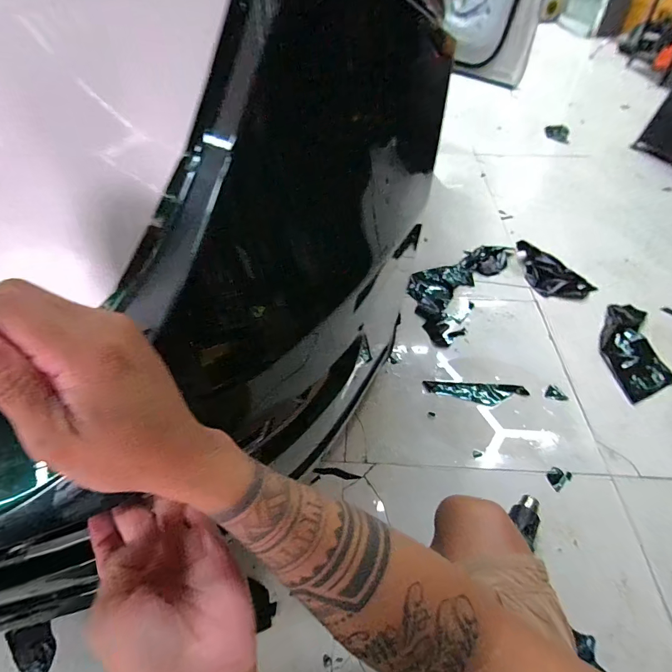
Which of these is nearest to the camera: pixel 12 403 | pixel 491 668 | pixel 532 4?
pixel 12 403

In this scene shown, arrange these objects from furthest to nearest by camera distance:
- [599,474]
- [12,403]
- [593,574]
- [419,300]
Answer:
1. [419,300]
2. [599,474]
3. [593,574]
4. [12,403]

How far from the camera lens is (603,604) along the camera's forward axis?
0.693 metres

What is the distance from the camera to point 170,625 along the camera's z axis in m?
0.189

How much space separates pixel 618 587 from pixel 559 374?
1.785 ft

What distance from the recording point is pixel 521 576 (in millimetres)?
432

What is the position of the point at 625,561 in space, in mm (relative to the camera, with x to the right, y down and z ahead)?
(583, 453, 735)

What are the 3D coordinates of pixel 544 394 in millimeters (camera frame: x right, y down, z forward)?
(575, 164, 1026)

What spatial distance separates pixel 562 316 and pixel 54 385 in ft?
4.524

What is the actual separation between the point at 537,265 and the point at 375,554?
144.2cm

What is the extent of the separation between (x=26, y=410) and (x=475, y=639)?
26.2 centimetres

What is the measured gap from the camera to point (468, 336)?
118.5 centimetres

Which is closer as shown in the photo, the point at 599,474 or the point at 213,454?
the point at 213,454

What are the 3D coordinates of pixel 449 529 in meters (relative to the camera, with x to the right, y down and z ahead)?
(0.152, 0.259, 0.494)

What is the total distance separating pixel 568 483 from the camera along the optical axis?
2.754 ft

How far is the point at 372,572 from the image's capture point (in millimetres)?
218

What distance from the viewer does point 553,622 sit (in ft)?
1.307

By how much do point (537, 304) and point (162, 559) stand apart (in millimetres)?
1345

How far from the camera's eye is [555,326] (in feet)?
3.962

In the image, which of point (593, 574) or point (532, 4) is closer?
point (593, 574)

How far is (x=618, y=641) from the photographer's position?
2.161 feet

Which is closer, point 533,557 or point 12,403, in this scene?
point 12,403

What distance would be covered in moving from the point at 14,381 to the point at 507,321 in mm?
1278
